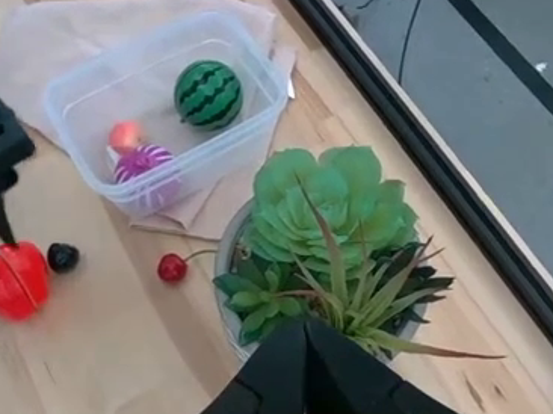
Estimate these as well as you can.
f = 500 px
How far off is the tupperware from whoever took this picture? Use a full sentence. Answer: The distance between the lens and the tupperware is 18.5 inches.
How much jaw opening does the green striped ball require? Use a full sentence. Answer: A gripper closing on the green striped ball needs an opening of about 2.3 inches.
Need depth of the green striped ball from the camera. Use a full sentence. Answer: Relative to the camera, the green striped ball sits at a depth of 16.3 inches.
